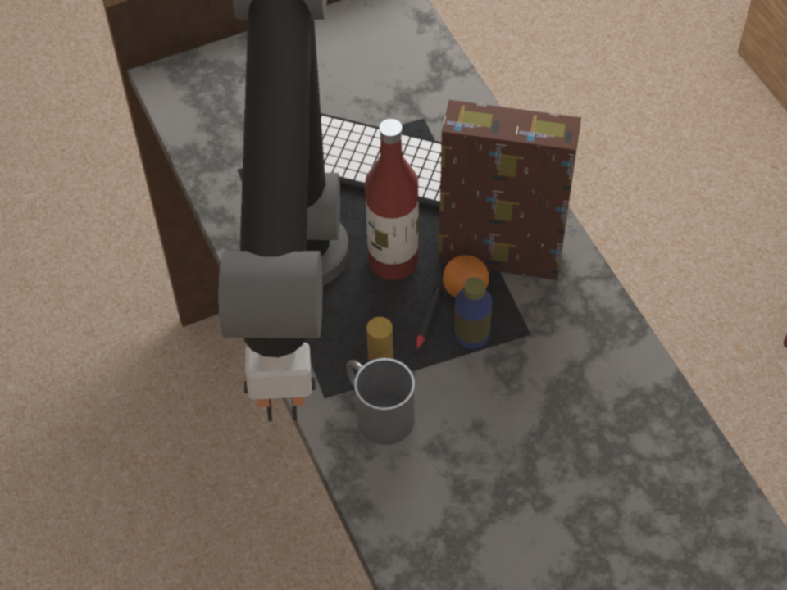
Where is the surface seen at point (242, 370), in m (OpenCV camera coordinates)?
(-0.317, 0.159, 2.962)

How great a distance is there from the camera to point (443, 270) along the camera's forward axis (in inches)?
84.35

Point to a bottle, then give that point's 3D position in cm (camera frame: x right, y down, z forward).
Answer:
[392,208], at (-0.2, -12.2, 199.2)

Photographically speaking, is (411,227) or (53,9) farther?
(53,9)

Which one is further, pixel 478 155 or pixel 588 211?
pixel 588 211

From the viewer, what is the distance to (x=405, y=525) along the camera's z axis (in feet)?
6.239

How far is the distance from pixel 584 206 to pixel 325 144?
107.9cm

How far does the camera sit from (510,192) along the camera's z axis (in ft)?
6.501

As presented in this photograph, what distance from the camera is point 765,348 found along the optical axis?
2.978m

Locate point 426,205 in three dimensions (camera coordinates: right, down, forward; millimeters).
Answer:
(52, -140, 2202)

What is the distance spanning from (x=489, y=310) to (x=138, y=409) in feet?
3.755

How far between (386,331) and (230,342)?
3.525 feet

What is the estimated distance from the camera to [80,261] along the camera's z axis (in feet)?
10.267

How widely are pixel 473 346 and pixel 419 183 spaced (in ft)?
1.005

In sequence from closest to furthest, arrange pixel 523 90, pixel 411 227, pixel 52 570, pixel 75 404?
pixel 411 227
pixel 52 570
pixel 75 404
pixel 523 90

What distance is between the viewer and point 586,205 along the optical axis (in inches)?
126.17

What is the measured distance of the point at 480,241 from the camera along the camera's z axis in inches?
82.15

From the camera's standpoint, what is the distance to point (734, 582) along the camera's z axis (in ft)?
6.069
